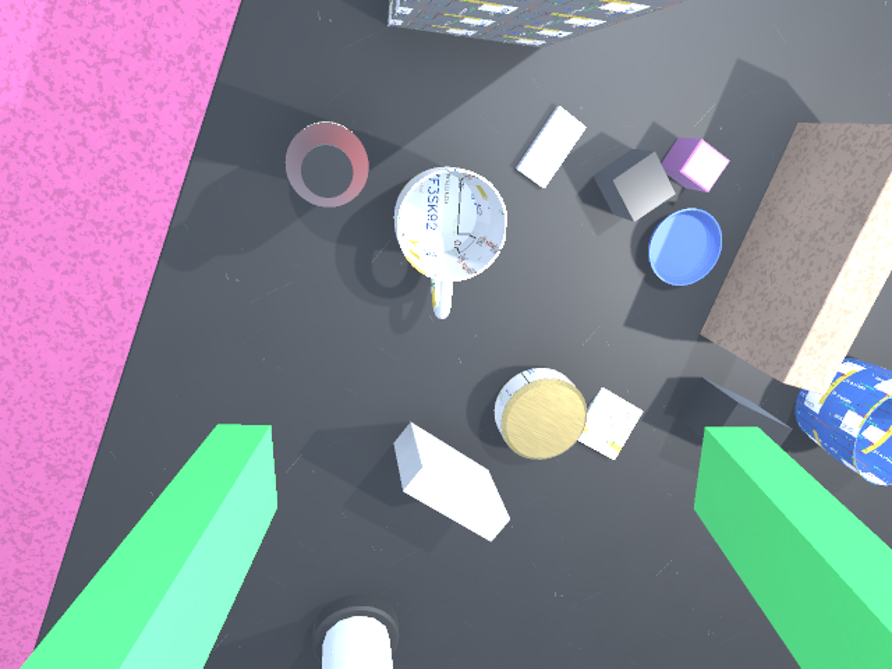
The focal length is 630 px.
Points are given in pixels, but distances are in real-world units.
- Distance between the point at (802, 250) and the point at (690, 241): 0.094m
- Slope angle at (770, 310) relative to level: 90 deg
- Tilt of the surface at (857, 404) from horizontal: 89 deg
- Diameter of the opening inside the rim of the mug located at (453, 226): 0.081m
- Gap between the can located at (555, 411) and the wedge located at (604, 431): 0.008m
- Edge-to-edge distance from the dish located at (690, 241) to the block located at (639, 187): 0.025m
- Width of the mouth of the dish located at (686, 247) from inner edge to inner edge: 0.069m
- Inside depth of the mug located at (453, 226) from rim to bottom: 0.070m
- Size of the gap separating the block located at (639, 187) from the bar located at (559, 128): 0.033m
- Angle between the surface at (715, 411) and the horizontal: 90 deg
